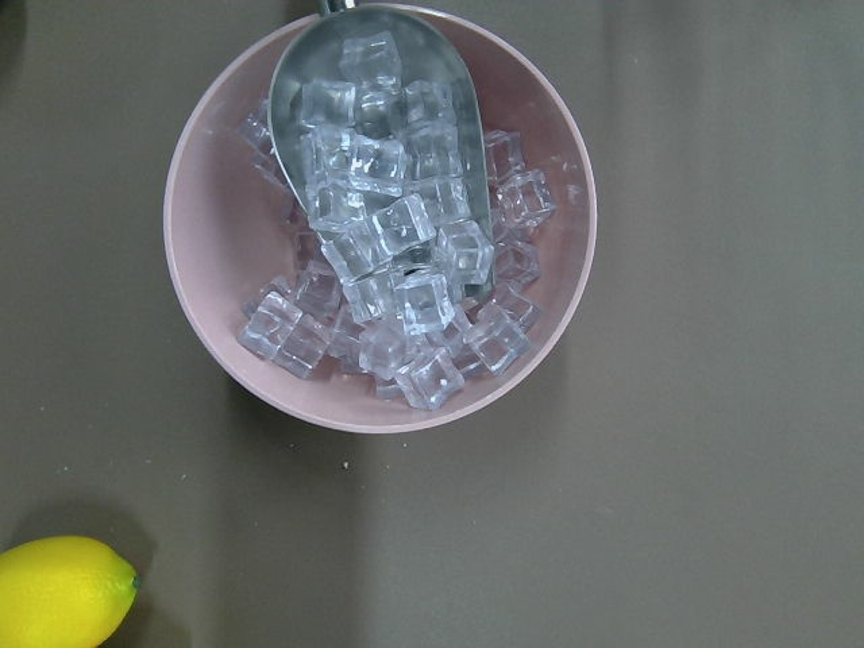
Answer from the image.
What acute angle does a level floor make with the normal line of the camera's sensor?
about 87°
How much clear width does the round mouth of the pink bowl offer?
about 19.2 cm
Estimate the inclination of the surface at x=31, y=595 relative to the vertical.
about 71°
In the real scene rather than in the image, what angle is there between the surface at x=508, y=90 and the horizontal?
about 74°
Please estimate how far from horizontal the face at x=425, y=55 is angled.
about 34°
